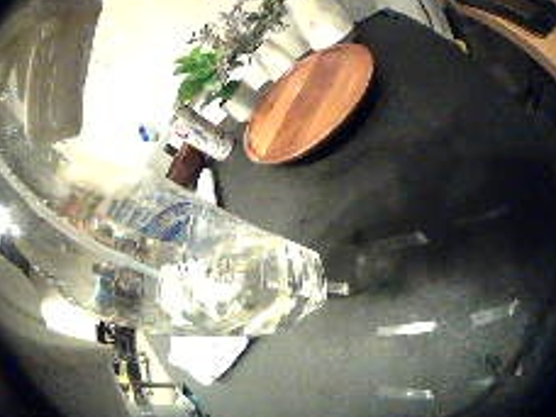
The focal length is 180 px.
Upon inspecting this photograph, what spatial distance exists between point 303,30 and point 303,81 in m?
0.120

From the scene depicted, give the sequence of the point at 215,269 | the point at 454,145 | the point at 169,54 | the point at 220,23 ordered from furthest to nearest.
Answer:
1. the point at 169,54
2. the point at 220,23
3. the point at 454,145
4. the point at 215,269

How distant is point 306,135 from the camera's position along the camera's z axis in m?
0.216

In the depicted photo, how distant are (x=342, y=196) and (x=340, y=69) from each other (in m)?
0.193

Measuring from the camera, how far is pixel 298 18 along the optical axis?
22.0cm

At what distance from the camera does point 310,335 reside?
0.558 feet

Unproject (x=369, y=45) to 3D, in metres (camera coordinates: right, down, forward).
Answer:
(0.172, -0.307, 0.233)

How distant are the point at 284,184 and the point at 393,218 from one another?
0.165 meters

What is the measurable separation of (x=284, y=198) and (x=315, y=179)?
0.057 meters

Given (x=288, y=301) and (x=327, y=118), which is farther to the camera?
(x=327, y=118)

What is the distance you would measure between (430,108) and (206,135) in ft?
1.473

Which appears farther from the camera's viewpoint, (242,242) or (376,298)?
(376,298)

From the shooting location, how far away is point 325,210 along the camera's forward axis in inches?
8.14

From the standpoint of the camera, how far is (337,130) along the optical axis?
18.3cm

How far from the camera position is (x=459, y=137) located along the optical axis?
0.370 feet

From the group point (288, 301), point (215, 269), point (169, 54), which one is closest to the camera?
point (215, 269)

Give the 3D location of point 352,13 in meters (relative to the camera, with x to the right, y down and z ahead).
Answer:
(0.193, -0.520, 0.289)

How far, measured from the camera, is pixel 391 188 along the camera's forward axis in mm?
158

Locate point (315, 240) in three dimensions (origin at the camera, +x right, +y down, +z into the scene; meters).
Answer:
(0.042, 0.036, 0.204)

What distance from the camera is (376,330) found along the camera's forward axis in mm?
129

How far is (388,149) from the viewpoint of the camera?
16.9cm

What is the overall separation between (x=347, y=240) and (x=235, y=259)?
13.3 cm

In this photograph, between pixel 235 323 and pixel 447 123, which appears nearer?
pixel 235 323
